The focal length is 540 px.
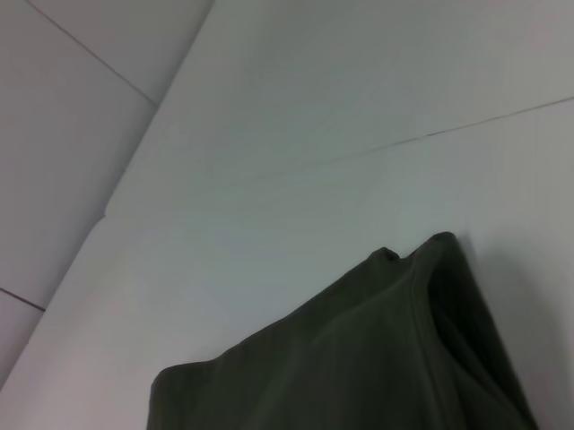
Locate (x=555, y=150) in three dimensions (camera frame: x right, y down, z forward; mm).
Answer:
(154, -39, 321)

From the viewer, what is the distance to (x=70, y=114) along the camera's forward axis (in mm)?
864

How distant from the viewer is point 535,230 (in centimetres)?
30.2

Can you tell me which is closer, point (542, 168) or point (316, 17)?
point (542, 168)

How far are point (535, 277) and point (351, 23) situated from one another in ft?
1.314

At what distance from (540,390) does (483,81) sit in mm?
230

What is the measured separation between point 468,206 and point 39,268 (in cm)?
69.4

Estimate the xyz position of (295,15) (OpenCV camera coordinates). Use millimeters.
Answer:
(5, -270, 727)

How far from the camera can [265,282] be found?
1.474 feet

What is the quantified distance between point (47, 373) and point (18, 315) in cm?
18.0

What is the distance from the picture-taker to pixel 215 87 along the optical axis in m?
0.798

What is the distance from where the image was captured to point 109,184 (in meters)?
0.907

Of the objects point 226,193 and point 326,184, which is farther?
point 226,193

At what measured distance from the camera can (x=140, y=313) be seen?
579 millimetres

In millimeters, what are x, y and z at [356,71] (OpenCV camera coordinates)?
(63, -144, 533)

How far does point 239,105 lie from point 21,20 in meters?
0.385

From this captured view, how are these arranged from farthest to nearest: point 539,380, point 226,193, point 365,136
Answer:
point 226,193
point 365,136
point 539,380

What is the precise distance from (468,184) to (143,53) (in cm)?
75.9

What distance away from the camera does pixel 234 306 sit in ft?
1.519

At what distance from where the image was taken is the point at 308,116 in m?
0.551

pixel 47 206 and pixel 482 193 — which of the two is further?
pixel 47 206

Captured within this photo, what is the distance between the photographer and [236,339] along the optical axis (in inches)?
17.02

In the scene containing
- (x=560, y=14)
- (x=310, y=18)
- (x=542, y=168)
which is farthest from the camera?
(x=310, y=18)
